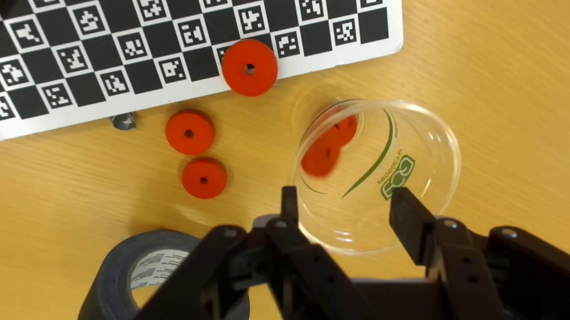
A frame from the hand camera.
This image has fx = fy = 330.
[request] Quick one: is the orange round block @ (189, 126) under 2.4 inches wide?
[reply] Yes.
[request] How much is the width of the orange-red disc @ (248, 61)? Tell me briefly.
[reply] 1.4 inches or so.
[request] Quick one: depth of the thick dk-grey tape roll @ (143, 259)? Tell me briefly.
[reply] About 10.3 inches from the camera.
[request] How far would I have to move to get from the orange-red disc @ (248, 61) to the orange round block @ (189, 126) in a straight line? Tell me briefly.
[reply] Close to 2.8 inches.
[request] What's the z-distance of the orange round block @ (189, 126) from the camera? Tell me briefly.
[reply] Looks like 9.8 inches.
